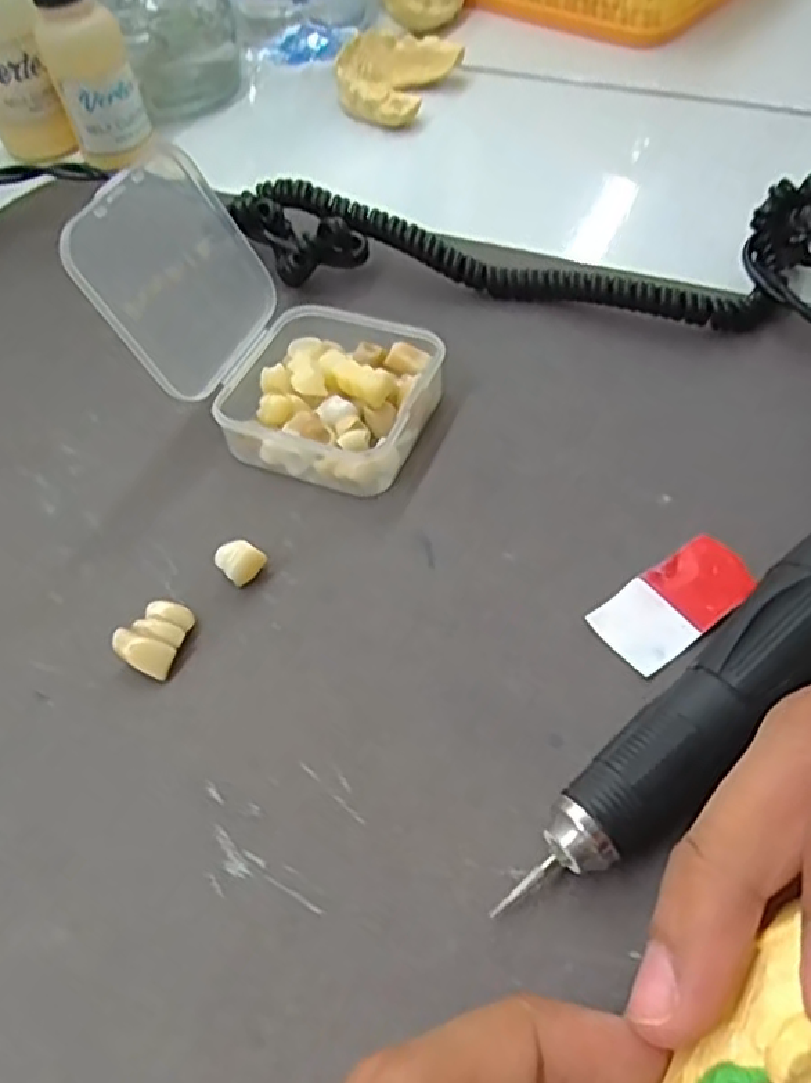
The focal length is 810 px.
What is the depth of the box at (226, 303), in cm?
22.7
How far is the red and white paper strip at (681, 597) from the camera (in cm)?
19.9
